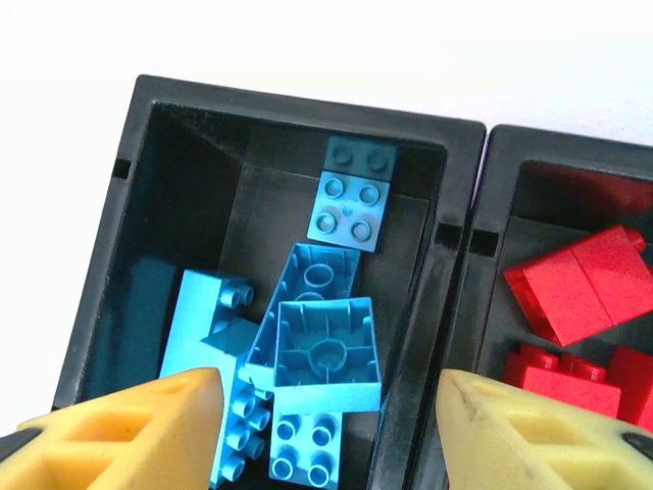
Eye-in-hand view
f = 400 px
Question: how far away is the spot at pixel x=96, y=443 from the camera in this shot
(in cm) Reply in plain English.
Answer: Roughly 6.0 centimeters from the viewpoint.

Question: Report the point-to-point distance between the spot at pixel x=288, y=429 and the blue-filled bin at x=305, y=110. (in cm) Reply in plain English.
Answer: I get 13.1 centimeters.

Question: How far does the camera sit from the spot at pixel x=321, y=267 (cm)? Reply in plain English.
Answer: The depth is 17.6 centimeters.

